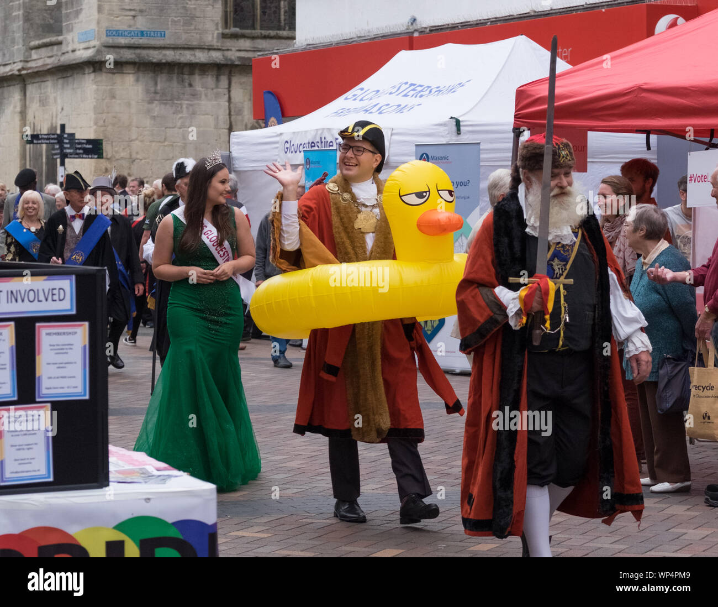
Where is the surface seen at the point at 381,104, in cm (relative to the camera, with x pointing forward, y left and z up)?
(1246, -25, 219)

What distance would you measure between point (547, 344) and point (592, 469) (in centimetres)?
59

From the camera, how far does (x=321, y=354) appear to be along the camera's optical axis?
19.1ft

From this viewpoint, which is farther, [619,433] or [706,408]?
[706,408]

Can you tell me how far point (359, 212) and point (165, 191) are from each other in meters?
6.20

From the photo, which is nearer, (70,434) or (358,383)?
(70,434)

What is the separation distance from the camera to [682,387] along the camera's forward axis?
6.62 metres

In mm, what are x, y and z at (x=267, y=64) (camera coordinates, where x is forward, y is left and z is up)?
(18906, 1531, 4000)

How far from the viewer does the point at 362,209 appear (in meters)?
5.79

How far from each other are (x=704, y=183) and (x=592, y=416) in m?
2.88

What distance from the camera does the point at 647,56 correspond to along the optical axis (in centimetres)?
745

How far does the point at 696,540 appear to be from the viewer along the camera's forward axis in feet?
18.1

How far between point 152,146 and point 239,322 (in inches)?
878

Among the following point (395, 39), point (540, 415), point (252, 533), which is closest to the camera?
point (540, 415)

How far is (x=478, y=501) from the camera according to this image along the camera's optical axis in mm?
4477

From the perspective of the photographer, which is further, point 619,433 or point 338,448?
point 338,448

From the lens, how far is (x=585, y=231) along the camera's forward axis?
15.1ft

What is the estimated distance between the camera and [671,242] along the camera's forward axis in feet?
25.5

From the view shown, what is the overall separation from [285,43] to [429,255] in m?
25.6

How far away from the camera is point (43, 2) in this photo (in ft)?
107

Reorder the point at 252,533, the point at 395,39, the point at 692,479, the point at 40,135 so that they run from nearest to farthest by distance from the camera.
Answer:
1. the point at 252,533
2. the point at 692,479
3. the point at 395,39
4. the point at 40,135

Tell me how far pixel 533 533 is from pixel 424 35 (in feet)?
39.0

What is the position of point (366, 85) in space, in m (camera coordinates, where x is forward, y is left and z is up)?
(13.34, -0.09, 2.57)
